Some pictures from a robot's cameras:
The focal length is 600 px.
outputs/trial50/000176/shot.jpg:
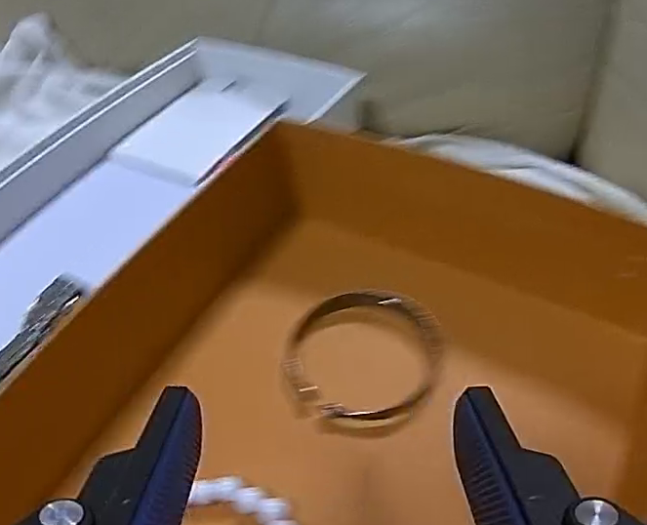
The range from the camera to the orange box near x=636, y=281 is 23 centimetres.
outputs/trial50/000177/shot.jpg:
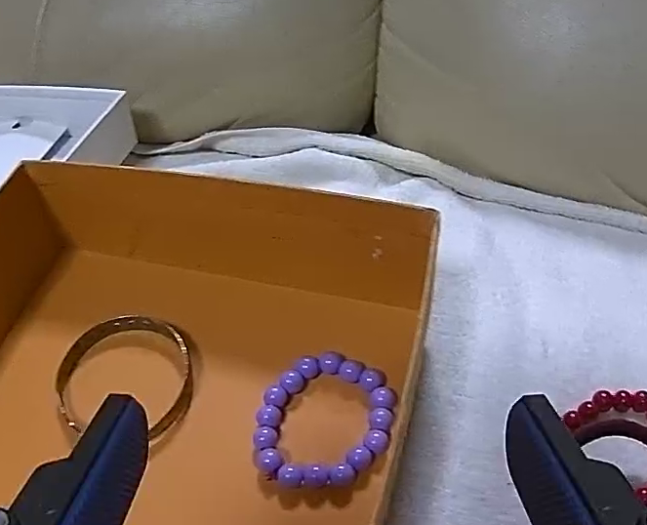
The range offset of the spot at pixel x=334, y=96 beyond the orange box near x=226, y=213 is 14 centimetres.
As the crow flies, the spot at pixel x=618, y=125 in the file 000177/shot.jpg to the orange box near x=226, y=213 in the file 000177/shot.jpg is 23 centimetres.
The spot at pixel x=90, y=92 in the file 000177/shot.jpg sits 36 centimetres from the camera.
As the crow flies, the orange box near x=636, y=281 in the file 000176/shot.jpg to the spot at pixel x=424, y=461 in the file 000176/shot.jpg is 12 centimetres.
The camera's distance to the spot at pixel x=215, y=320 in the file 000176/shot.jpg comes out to 27 centimetres.
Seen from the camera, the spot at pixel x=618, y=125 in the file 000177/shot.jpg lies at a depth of 31 centimetres.
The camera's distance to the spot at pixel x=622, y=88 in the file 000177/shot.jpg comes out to 31 centimetres.
